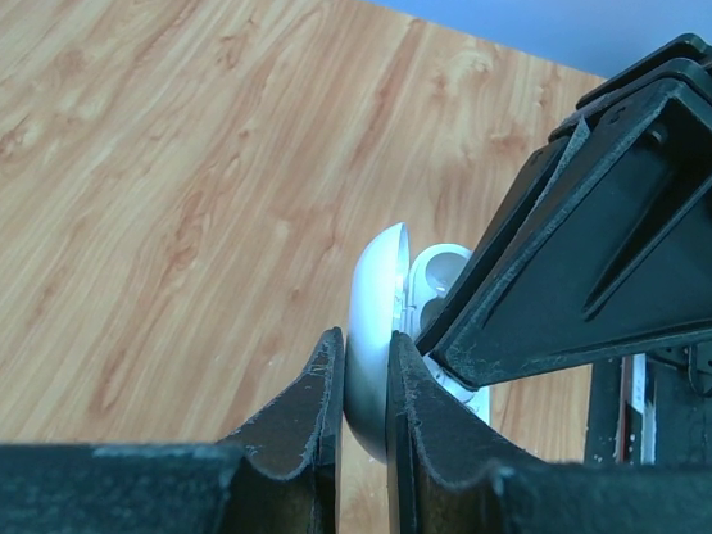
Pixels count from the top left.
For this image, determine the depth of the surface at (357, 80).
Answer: 0.612m.
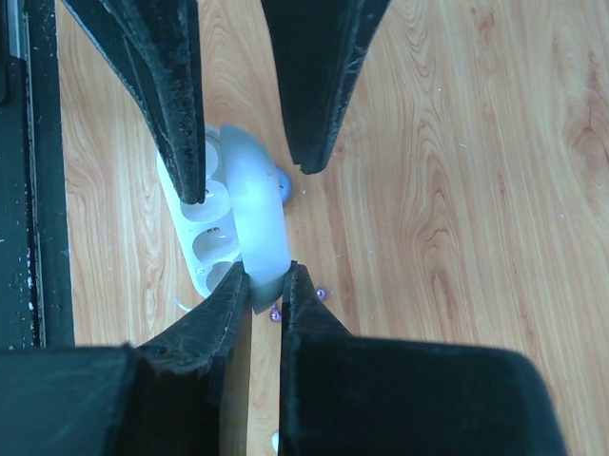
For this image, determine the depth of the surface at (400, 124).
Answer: 0.434m.
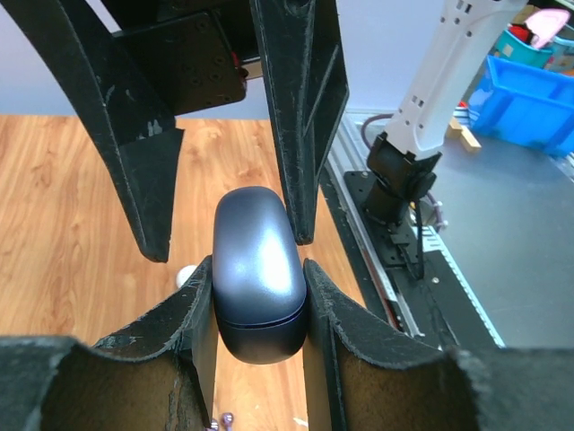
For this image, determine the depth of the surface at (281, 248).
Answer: 0.115m.
